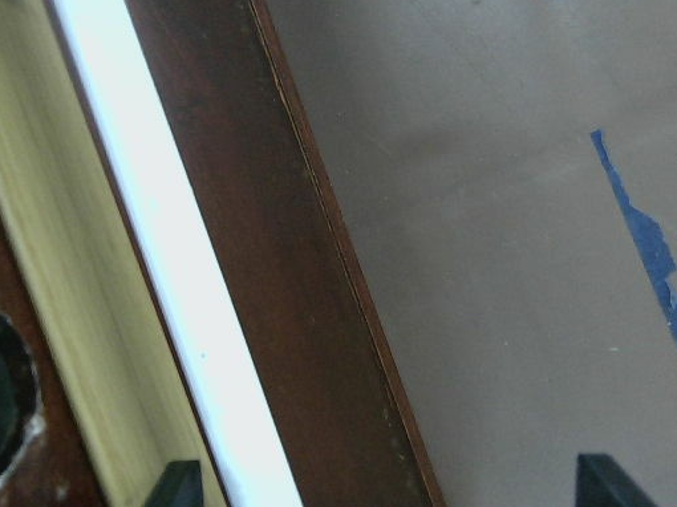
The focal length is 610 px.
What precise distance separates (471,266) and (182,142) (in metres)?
0.129

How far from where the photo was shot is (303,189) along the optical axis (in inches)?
10.39

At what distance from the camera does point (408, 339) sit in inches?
11.09

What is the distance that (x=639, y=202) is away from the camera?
0.226m

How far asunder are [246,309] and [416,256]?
3.55 inches

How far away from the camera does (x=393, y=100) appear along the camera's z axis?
262 millimetres

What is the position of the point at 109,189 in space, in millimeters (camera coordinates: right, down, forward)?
(-53, -15, 142)

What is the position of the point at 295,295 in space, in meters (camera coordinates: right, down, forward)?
(-0.017, 0.016, 0.238)

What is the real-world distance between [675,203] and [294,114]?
0.158 meters

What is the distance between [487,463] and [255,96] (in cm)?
19.1

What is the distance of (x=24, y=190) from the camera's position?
0.125 meters

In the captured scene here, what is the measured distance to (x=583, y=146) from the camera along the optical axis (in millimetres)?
231

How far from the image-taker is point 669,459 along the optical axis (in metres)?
0.239

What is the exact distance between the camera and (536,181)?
0.241 metres

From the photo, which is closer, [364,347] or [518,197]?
[518,197]

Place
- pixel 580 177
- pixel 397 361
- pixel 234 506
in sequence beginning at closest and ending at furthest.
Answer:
pixel 234 506 → pixel 580 177 → pixel 397 361

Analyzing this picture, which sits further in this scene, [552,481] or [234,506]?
[552,481]

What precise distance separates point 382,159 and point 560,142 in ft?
0.245

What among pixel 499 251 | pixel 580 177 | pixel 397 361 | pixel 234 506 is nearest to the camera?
pixel 234 506

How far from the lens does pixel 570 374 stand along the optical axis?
25.1cm

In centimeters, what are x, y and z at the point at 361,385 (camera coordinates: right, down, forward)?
(1.0, 5.5, 25.9)

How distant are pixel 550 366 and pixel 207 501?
0.161 meters

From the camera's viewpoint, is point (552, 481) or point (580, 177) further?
point (552, 481)
